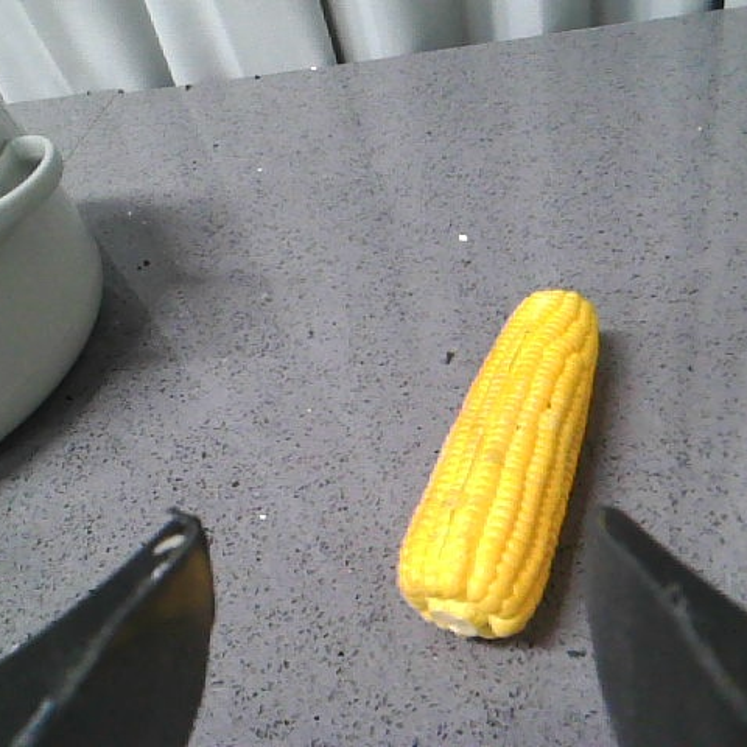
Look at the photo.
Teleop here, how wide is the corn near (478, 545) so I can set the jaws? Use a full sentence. The true width of the corn near (478, 545) is 4.8 cm.
